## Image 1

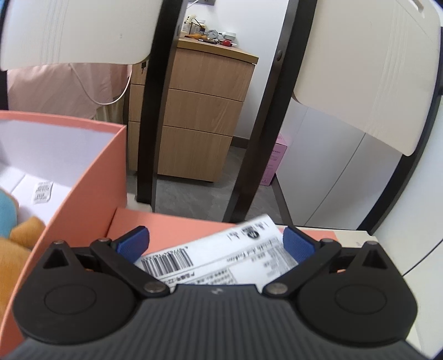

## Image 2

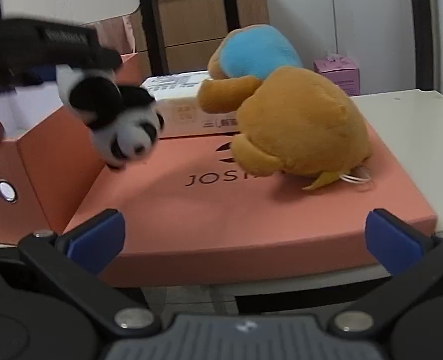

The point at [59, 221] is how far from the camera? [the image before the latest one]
4.0 in

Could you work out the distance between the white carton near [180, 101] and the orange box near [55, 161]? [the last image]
6.1 in

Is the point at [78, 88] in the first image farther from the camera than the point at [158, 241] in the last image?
Yes

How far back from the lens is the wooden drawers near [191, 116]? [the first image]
27.8 in

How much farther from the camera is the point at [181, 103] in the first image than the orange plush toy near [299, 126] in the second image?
15.7 in

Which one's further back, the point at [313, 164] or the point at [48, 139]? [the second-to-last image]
The point at [313, 164]

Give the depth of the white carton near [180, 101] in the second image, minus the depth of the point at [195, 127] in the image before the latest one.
-12.9 in

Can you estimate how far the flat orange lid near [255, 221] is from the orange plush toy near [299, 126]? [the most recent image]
3.1 in

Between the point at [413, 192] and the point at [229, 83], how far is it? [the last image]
7.4 in

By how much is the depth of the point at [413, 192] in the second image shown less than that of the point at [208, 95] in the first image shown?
15.3 in

